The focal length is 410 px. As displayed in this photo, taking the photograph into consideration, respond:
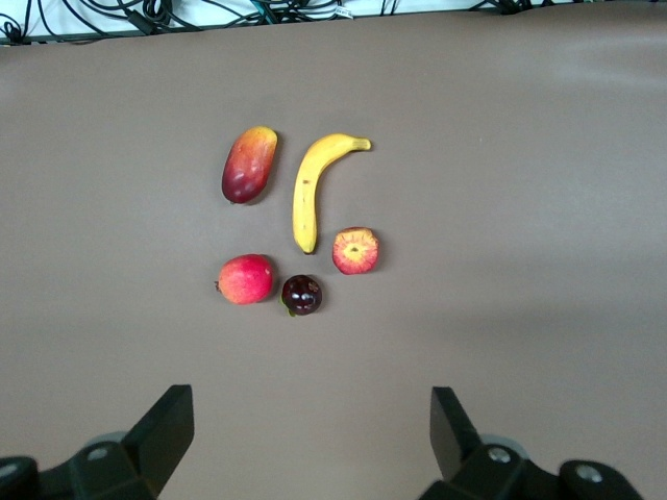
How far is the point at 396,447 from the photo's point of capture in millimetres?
632

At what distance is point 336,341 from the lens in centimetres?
63.4

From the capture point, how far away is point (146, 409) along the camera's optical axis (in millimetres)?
673

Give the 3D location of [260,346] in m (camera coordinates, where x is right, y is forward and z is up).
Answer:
(-0.123, 0.648, -0.147)

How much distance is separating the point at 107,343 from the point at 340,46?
2.006 ft

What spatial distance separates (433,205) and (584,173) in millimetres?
222

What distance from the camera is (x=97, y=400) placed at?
681 mm

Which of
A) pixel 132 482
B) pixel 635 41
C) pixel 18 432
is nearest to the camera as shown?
pixel 132 482

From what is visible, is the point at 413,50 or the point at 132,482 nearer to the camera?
the point at 132,482

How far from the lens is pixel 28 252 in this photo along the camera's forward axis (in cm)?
67.9

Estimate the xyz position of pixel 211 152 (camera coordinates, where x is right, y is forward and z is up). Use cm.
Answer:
(-20.0, 64.1, 16.2)

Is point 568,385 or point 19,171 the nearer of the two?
point 568,385

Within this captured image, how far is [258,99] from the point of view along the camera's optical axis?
2.065 feet

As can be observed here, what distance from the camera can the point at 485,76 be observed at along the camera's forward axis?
0.59 m

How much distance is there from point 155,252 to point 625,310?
0.73m

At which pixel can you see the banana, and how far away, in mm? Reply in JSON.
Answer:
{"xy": [313, 188], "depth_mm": 592}

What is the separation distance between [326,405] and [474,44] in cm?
59.6

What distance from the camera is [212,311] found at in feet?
2.14
